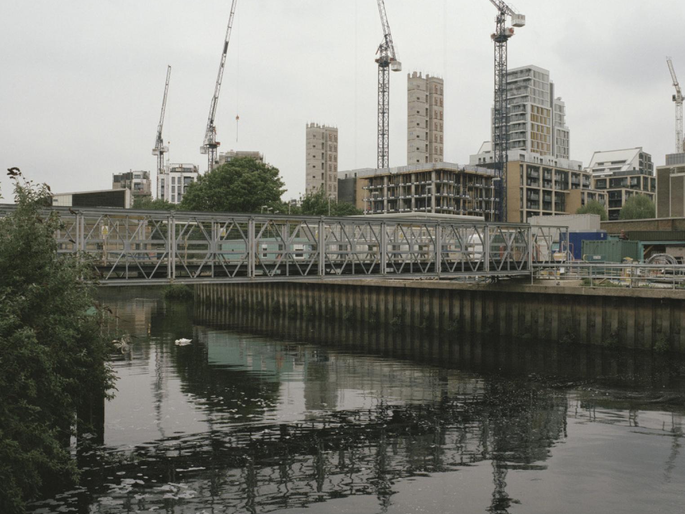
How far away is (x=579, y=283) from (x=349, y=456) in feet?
111

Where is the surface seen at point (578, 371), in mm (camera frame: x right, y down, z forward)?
(12869, 6256, 40513)

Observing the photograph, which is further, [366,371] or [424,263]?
[424,263]

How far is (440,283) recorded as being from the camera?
60.0 m

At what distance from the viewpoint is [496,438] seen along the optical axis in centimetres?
2705

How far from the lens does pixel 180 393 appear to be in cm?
3545

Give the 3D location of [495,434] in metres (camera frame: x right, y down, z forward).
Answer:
(5.69, 6.58, 27.60)

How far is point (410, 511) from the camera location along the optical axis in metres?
19.7

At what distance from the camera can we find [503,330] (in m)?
55.3

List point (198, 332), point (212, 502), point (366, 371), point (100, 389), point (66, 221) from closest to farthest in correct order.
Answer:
point (212, 502), point (100, 389), point (66, 221), point (366, 371), point (198, 332)

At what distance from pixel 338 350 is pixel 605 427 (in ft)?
83.1

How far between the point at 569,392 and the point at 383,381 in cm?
974

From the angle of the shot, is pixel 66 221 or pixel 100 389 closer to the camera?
pixel 100 389

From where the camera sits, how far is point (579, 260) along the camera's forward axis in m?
77.3

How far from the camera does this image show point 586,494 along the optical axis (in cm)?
2081

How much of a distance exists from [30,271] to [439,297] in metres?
44.0

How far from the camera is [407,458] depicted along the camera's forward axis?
81.2 ft

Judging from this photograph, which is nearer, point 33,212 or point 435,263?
point 33,212

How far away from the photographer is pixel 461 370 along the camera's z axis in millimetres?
42474

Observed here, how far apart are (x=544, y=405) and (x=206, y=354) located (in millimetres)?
24848

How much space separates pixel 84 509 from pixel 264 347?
34.2 m

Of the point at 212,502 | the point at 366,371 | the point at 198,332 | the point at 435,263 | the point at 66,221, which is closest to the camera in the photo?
the point at 212,502

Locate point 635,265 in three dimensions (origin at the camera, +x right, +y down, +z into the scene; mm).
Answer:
(18981, 527, 47836)
